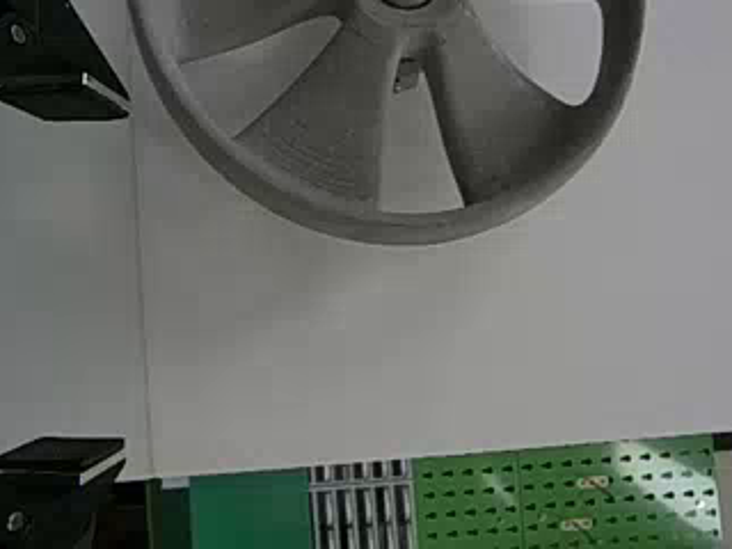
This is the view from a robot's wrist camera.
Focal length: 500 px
1. How far is the wheel located at (328, 142) from me, looking through this camera, in inches? Digits only.
10.6
2. I need the actual distance from pixel (483, 415) to pixel (486, 277), not the on-screen one. Give it in inches. Digits only.
3.9
